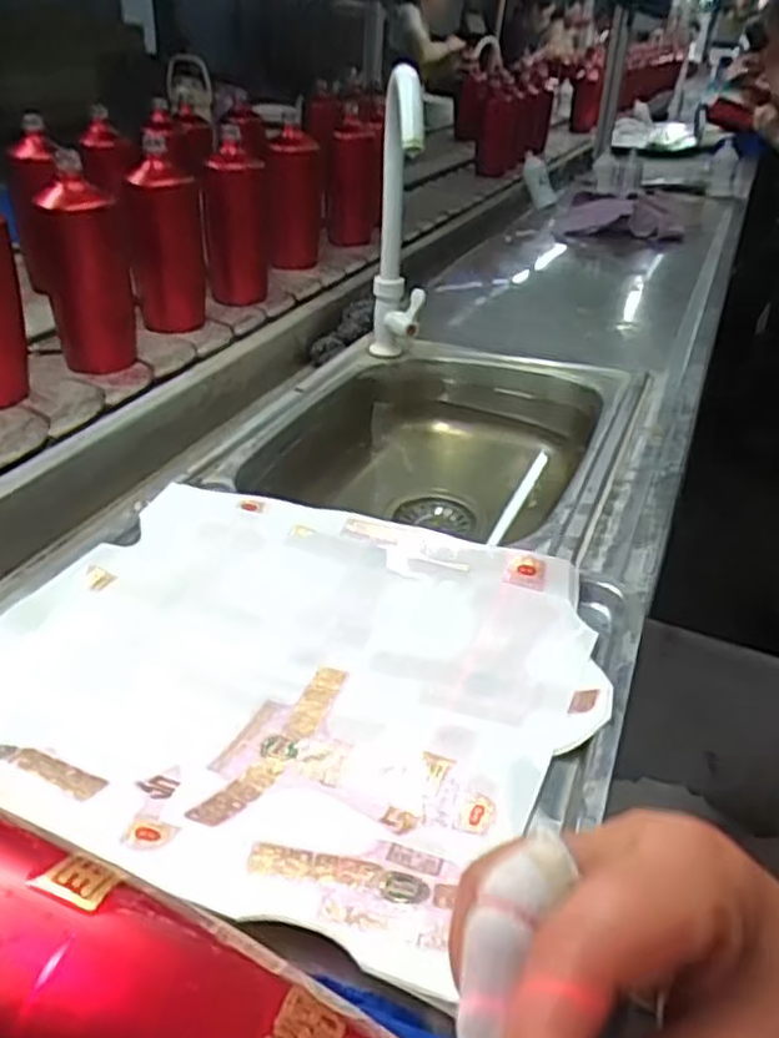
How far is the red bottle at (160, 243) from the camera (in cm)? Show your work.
Opposite edges: (153, 129), (174, 334)
Physical size ≈ 24.0 cm
Size in pixels = √((174 − 153)² + (334 − 129)²) = 206 px
Focal length ≈ 830 px
Distance = focal length × physical size ÷ size in pixels = 830 × 24.0 ÷ 206 = 96.7 cm
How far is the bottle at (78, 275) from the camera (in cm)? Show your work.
Opposite edges: (66, 147), (102, 375)
Physical size ≈ 23.8 cm
Size in pixels = √((102 − 66)² + (375 − 147)²) = 231 px
Distance = focal length × physical size ÷ size in pixels = 830 × 23.8 ÷ 231 = 85.5 cm
